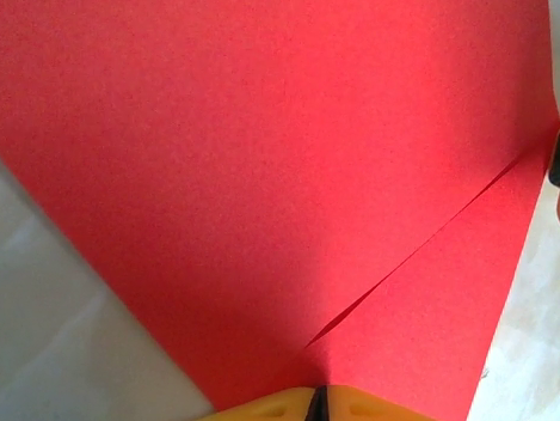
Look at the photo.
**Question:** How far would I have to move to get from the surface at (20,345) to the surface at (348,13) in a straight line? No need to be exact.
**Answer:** The estimated distance from the surface at (348,13) to the surface at (20,345) is 63 millimetres.

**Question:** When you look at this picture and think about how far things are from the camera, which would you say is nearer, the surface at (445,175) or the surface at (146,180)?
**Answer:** Comparing the surface at (445,175) and the surface at (146,180), the smaller distance from the camera belongs to the surface at (146,180).

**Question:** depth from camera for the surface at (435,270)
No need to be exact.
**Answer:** From where the picture was taken, the surface at (435,270) is about 100 millimetres away.

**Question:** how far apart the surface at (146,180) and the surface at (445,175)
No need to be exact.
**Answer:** Taking depth into account, the surface at (146,180) and the surface at (445,175) are 59 millimetres apart.

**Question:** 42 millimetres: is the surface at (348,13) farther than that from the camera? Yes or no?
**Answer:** yes

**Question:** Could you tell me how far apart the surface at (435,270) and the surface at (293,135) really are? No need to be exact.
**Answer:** Measured point to point, the surface at (435,270) and the surface at (293,135) are 49 millimetres apart.

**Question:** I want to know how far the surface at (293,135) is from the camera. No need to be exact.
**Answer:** Relative to the camera, the surface at (293,135) sits at a depth of 71 millimetres.

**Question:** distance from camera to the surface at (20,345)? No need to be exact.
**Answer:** The distance between the lens and the surface at (20,345) is 59 millimetres.

